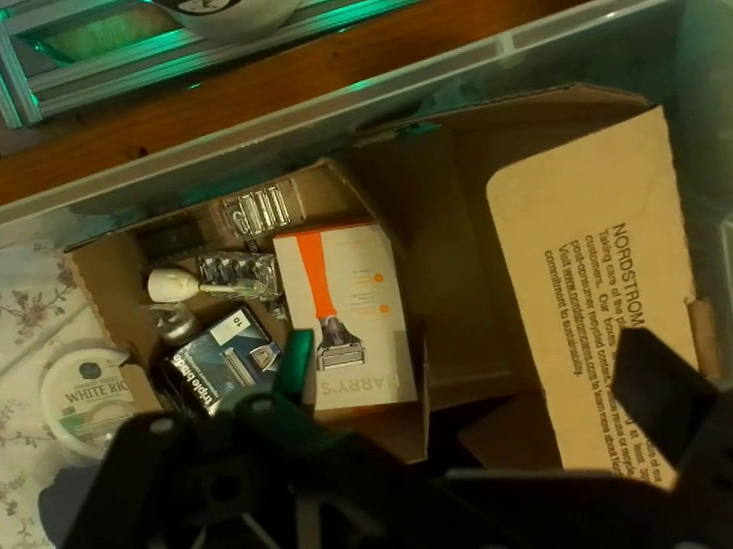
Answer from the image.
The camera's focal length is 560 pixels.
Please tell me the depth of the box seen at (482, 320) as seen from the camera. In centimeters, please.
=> 56.4 centimetres
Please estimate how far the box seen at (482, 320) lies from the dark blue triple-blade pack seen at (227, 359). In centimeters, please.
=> 26.5 centimetres
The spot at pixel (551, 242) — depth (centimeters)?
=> 28.5 centimetres
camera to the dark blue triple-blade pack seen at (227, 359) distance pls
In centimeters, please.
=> 57.9 centimetres
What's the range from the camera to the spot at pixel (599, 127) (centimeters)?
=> 28.5 centimetres
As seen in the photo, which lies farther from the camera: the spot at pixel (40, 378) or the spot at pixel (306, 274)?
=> the spot at pixel (40, 378)
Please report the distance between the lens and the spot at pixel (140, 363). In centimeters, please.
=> 53.2 centimetres
